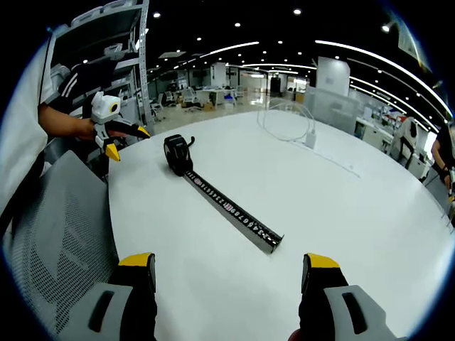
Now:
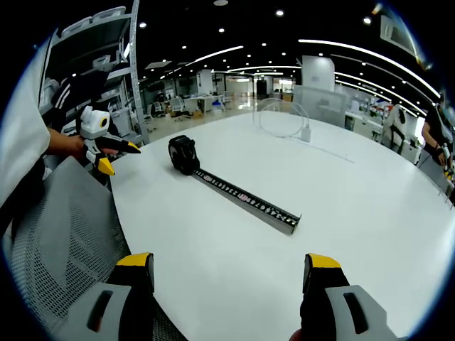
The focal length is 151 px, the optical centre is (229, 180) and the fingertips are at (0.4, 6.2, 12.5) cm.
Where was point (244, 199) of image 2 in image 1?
[228, 209]
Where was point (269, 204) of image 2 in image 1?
[252, 218]
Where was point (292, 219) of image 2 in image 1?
[274, 238]
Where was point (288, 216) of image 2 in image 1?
[270, 234]
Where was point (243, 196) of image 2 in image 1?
[228, 206]
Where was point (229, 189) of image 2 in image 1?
[216, 196]
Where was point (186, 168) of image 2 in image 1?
[178, 168]
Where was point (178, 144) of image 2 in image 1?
[172, 144]
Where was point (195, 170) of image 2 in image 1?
[188, 172]
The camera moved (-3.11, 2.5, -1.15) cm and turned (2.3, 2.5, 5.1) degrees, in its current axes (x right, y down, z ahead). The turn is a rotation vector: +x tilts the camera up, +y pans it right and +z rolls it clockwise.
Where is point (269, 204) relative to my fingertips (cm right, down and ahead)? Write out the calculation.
Match in image 1: (252, 218)
Lens distortion: small
Without the rotation = (252, 218) rotated by (-2.3, -2.5, -5.1) degrees = (249, 222)
Parallax in x = 249 - 269 = -20 px
Pixels from centre = 249 - 229 = 20 px
Depth = (focal length × move right - pixels from centre × move ahead) / parallax = (151 × (-3.11) - 20 × (-1.15)) / (-20) = (-469.61 - (-23)) / (-20) = -446.61 / (-20) = 22.3 cm
Right of the camera ≈ 6.0 cm
Down from the camera ≈ 3.7 cm
From the fingertips = (right, down, depth) - fingertips = (6.0, 3.7, 22.3) - (0.4, 6.2, 12.5) = (5.6, -2.5, 9.8) cm
Would closing now pinch that exact spot? no
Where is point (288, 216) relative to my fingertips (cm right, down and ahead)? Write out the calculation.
Match in image 1: (270, 234)
Lens distortion: small
Without the rotation = (270, 234) rotated by (-2.3, -2.5, -5.1) degrees = (268, 237)
Parallax in y = 237 - 216 = 21 px
Pixels from centre = 237 - 180 = 57 px
Depth = (focal length × move down - pixels from centre × move ahead) / parallax = (151 × 2.5 - 57 × (-1.15)) / 21 = (377.5 - (-65.55)) / 21 = 443.05 / 21 = 21.1 cm
Right of the camera ≈ 8.8 cm
Down from the camera ≈ 5.4 cm
From the fingertips = (right, down, depth) - fingertips = (8.8, 5.4, 21.1) - (0.4, 6.2, 12.5) = (8.4, -0.8, 8.6) cm
Would closing now pinch that exact spot? no
